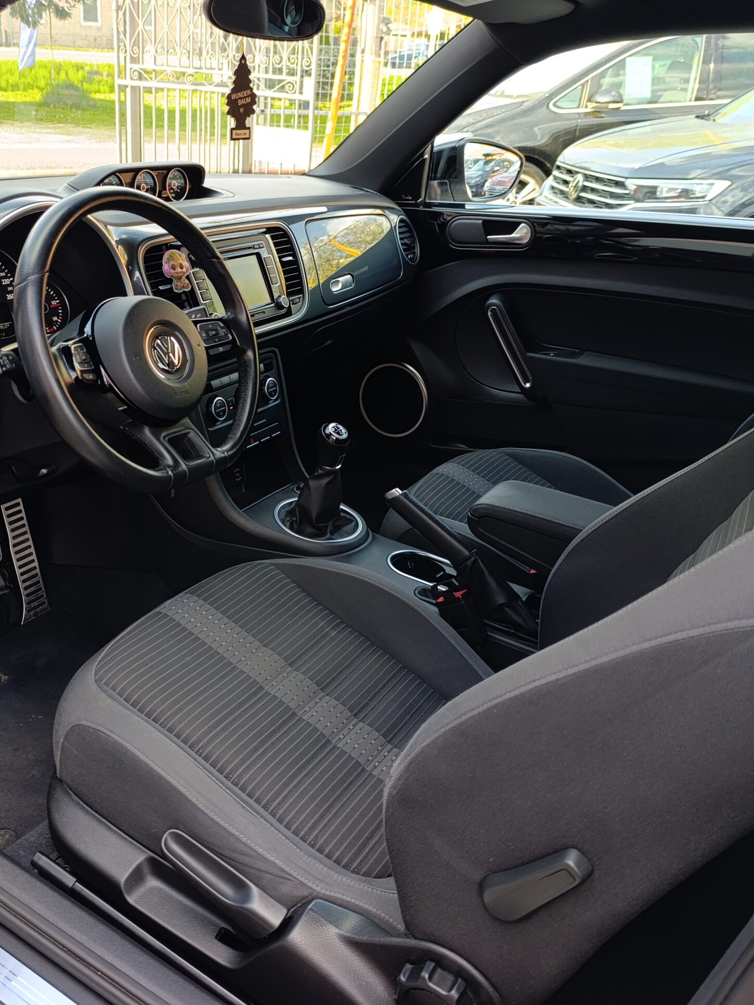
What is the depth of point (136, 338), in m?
1.030
